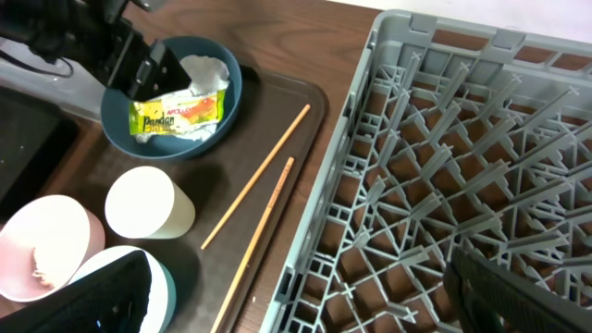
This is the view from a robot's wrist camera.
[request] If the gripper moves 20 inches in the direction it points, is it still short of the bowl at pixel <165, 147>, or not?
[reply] Nope.
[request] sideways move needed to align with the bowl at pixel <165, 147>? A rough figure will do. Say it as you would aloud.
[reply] Left: seven inches.
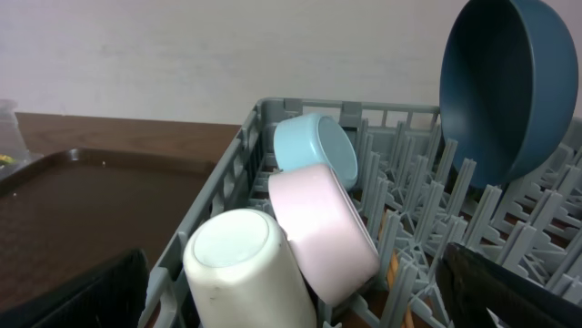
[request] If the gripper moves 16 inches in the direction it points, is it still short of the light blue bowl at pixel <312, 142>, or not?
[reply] Nope.
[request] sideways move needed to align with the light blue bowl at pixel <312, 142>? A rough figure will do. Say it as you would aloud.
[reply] Right: one inch.
